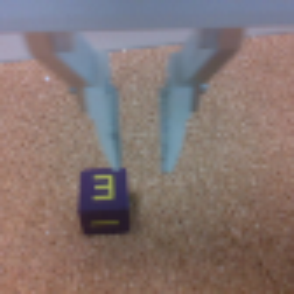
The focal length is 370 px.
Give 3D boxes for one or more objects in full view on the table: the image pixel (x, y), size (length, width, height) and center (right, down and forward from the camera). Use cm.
1. purple cube: [103, 208], [3.7, 3.5, 3.4], [-3.1, 4.1, 27.3] cm

